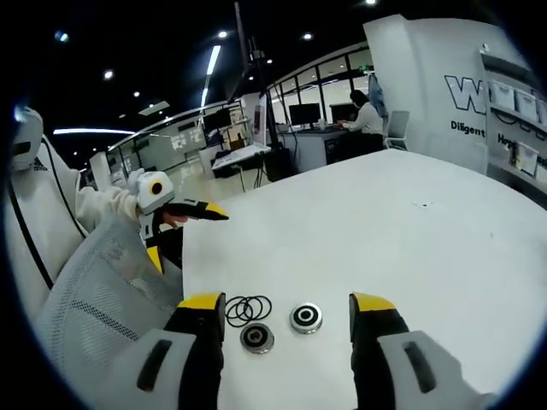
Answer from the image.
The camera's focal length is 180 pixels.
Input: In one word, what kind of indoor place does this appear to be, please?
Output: Office
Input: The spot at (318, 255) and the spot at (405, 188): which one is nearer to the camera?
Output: spot at (318, 255)
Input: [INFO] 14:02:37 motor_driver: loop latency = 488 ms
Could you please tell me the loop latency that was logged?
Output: 488 ms
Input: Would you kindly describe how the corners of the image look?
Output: The corners are darkened, with a curved black border typical of a wide-angle lens.
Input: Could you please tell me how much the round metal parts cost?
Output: I'm sorry, but the photo can't show what they cost.
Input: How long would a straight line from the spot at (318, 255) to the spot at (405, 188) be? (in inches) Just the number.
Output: 15.4
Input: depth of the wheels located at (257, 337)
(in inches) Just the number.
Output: 7.0
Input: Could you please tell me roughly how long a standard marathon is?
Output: About 42.2 kilometres
